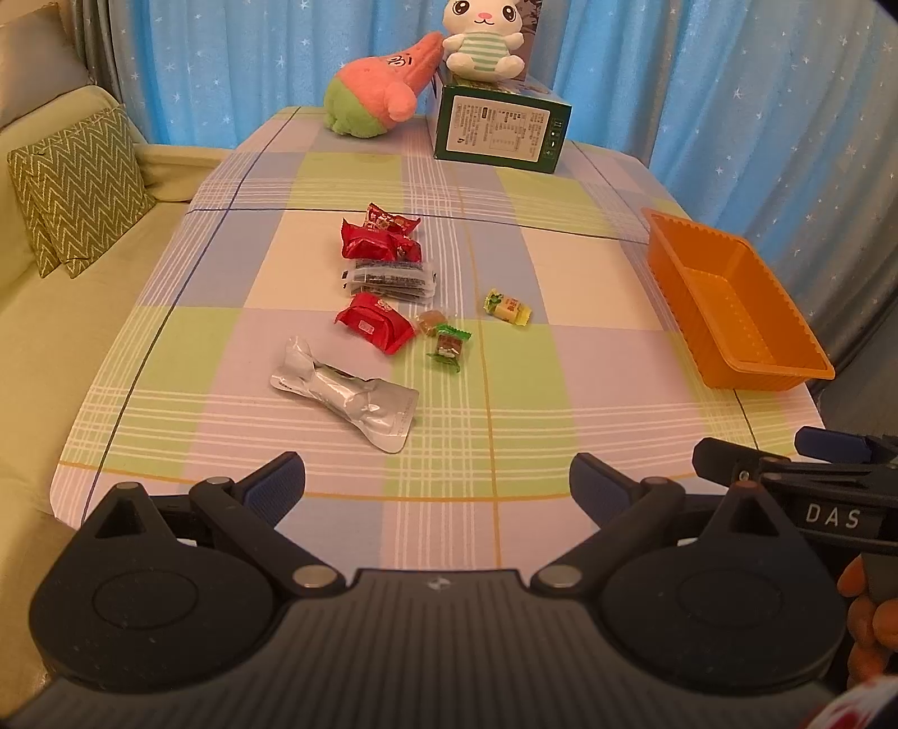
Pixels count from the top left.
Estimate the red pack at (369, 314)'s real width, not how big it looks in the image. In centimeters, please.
3 cm

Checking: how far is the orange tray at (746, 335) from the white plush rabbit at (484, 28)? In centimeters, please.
58 cm

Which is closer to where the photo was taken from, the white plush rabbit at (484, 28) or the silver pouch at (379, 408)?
The silver pouch

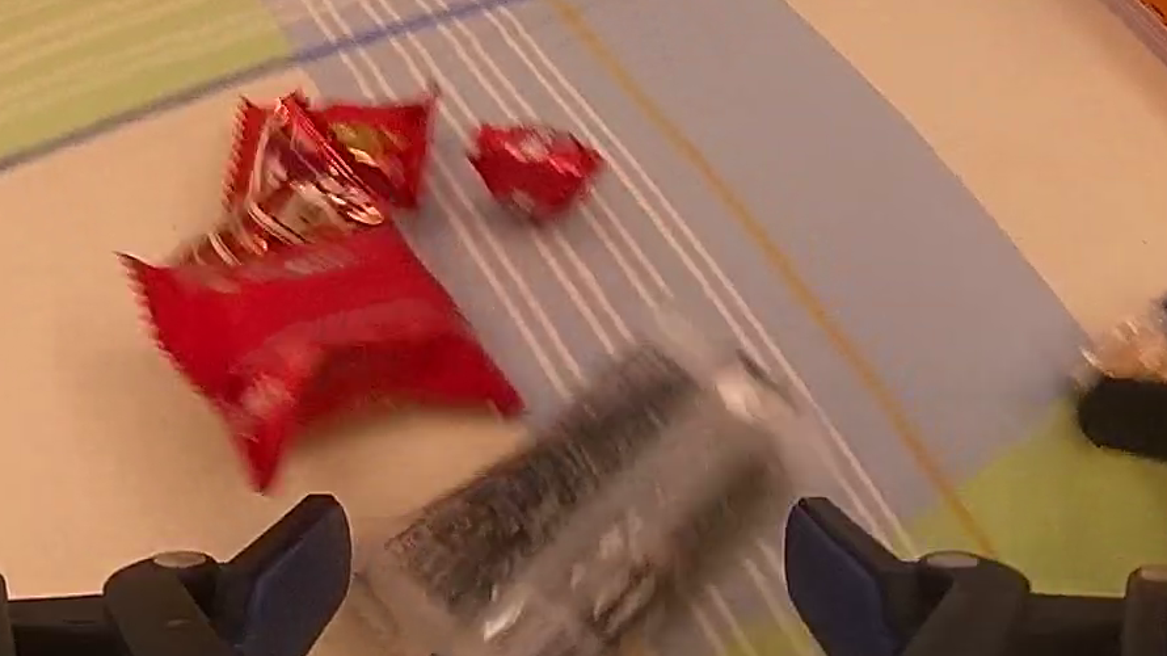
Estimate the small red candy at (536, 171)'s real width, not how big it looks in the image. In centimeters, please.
3 cm

